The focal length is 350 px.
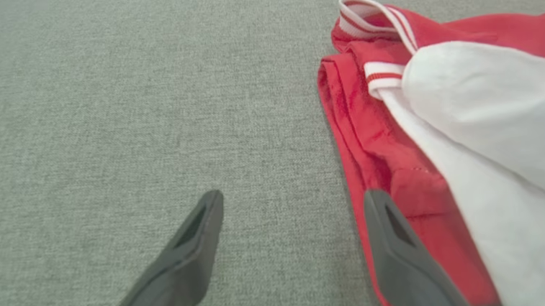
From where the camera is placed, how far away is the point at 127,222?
14.6 centimetres

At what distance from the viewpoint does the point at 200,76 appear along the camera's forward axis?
203mm

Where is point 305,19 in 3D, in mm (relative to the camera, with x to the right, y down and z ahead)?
(23, -89, 242)

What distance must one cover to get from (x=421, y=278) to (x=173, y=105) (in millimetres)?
152

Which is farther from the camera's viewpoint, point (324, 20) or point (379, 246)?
point (324, 20)

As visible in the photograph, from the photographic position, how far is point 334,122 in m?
0.170

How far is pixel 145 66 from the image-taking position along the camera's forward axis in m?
0.213

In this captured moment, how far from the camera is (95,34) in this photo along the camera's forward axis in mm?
245

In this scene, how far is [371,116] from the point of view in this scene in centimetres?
15.8

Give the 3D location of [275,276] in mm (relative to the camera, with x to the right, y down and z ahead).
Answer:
(1, 47, 130)

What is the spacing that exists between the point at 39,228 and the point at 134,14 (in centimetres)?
17.4

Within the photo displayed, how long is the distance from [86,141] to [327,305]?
0.449 feet

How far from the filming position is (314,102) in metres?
0.185

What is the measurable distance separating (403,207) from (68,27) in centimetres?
25.4

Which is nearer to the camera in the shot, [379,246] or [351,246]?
[379,246]

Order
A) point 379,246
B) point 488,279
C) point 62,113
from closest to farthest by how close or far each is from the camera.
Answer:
point 379,246
point 488,279
point 62,113

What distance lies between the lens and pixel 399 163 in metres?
0.136

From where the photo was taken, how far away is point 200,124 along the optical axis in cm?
17.8

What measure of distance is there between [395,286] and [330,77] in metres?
0.119

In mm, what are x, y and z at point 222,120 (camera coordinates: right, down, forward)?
(-25, -16, 180)

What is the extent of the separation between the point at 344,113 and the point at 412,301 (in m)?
0.108

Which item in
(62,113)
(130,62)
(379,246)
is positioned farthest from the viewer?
(130,62)
